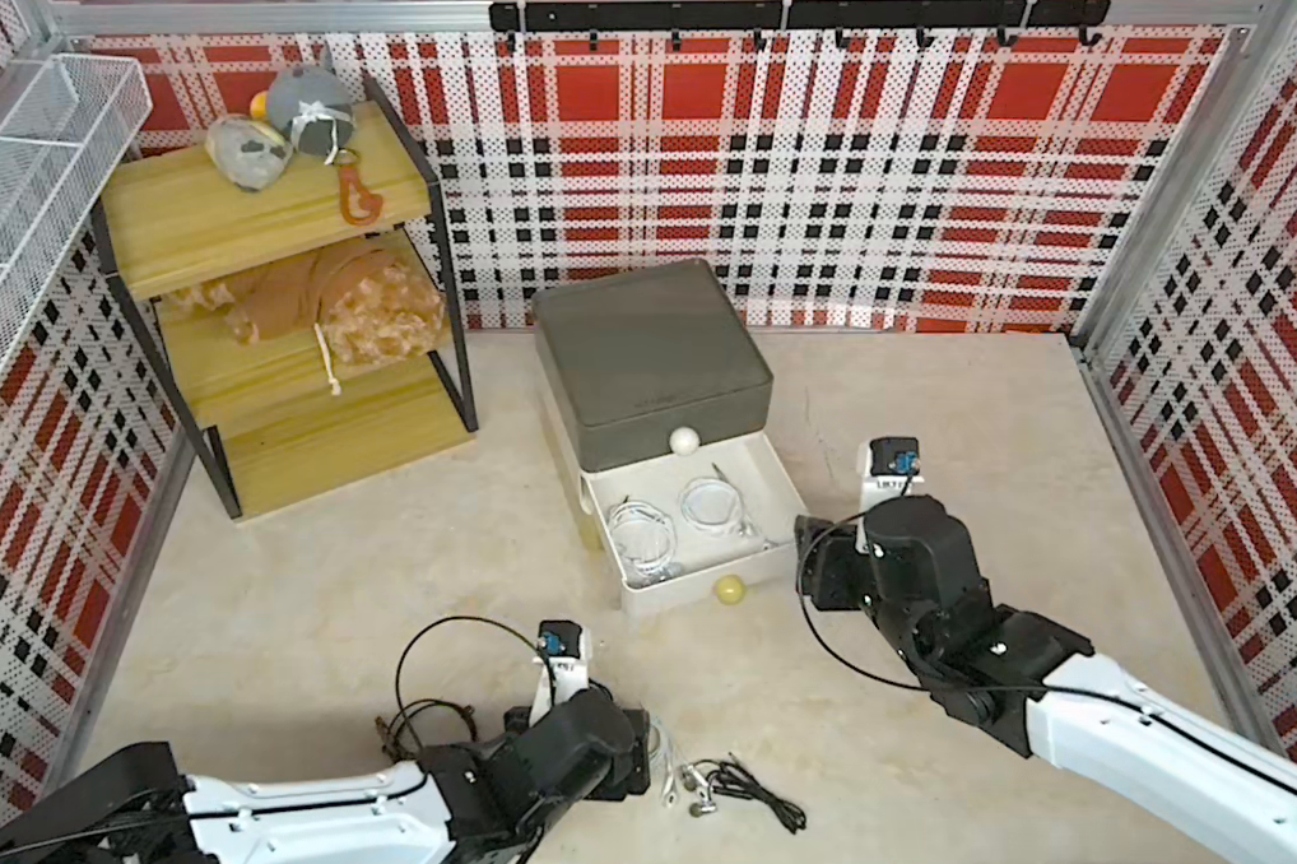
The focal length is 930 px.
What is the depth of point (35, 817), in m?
0.459
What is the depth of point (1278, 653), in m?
0.946
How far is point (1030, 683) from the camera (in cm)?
57.2
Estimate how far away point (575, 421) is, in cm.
87.7
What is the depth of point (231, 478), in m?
1.088
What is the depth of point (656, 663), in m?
0.945
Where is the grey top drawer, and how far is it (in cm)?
(645, 360), 92.3 cm
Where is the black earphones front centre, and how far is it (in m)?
(726, 779), 0.869 m
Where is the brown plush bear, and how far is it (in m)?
(372, 301), 0.901 m
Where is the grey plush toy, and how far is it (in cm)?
(312, 105), 87.6 cm
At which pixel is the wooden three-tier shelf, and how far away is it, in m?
(306, 315), 0.923 m
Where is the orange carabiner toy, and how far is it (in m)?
(359, 205), 0.871 m
